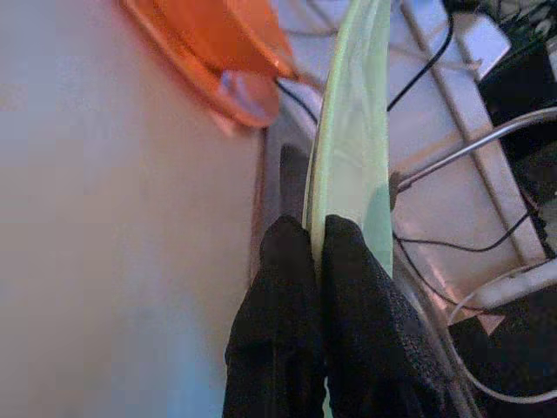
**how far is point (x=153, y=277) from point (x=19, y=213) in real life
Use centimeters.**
~5.2 centimeters

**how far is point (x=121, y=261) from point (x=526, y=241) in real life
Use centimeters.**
~73.4 centimeters

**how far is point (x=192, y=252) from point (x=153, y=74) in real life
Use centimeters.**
~12.2 centimeters

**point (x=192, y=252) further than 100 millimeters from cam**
Yes

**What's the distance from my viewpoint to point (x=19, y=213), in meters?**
~0.111 meters

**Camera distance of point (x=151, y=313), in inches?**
~5.3 inches

